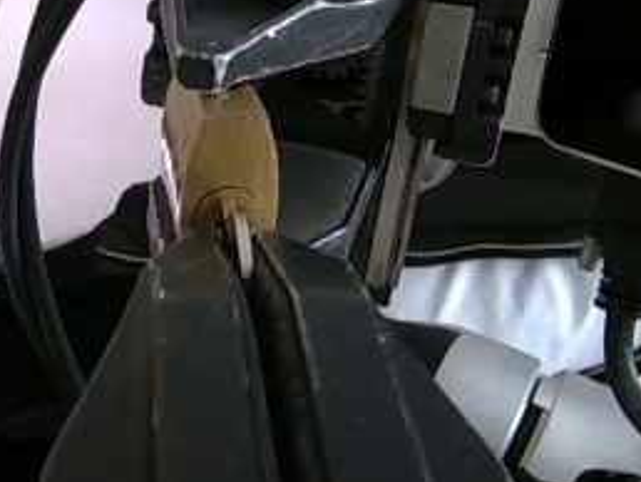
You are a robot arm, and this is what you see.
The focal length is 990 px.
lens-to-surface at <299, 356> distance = 7.3 centimetres
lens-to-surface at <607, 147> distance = 18.5 centimetres
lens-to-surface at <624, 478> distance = 37.3 centimetres
